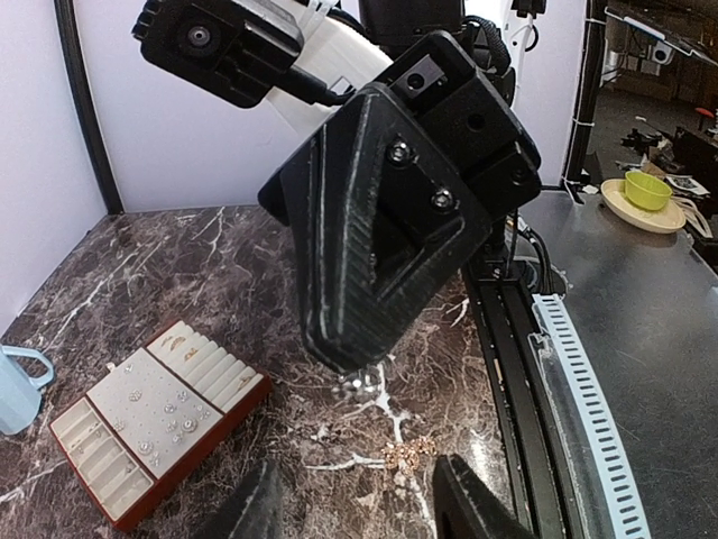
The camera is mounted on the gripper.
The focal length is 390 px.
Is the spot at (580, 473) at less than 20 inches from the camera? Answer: yep
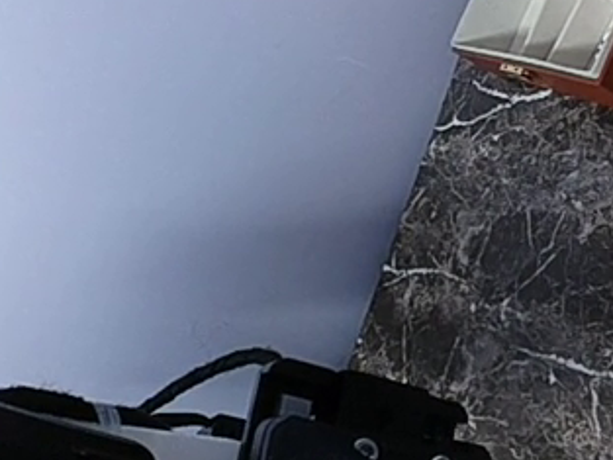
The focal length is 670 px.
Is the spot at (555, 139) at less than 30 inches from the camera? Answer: yep
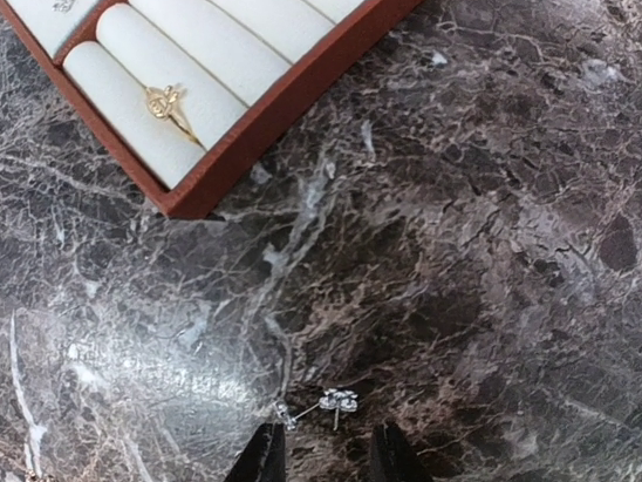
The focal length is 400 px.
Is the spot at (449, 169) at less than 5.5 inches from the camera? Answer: yep
